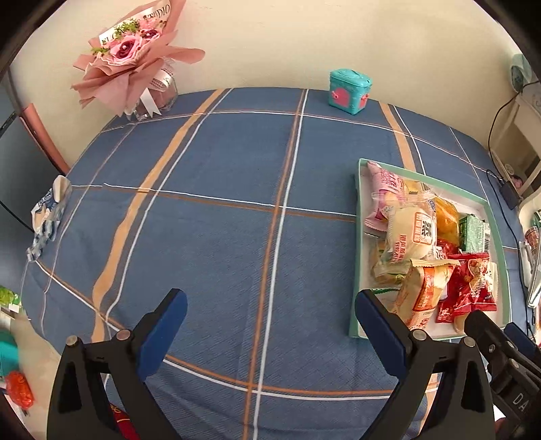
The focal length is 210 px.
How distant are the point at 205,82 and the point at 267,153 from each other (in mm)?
406

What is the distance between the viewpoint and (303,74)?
429 mm

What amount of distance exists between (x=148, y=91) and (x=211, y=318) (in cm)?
48.8

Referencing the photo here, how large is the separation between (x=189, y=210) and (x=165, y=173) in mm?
104

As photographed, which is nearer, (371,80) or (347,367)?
(347,367)

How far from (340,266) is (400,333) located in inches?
6.13

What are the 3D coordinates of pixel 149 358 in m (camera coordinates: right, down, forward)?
(-0.047, 0.049, 0.060)

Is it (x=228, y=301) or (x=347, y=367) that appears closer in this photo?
(x=347, y=367)

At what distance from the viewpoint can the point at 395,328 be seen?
0.225 ft

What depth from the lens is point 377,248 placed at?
8.18 inches

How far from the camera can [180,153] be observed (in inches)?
12.87

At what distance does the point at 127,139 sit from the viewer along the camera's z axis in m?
0.387

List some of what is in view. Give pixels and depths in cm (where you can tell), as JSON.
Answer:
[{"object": "glass vase", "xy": [167, 99]}, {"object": "blue-white wrapper", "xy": [47, 217]}, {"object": "teal box", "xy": [350, 92], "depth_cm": 32.4}]

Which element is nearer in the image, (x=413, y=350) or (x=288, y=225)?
(x=413, y=350)

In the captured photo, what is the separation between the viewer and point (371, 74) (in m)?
0.374

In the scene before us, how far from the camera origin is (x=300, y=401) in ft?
0.491

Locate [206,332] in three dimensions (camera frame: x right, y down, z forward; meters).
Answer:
(-0.065, 0.104, 0.190)

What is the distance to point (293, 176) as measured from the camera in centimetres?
28.3
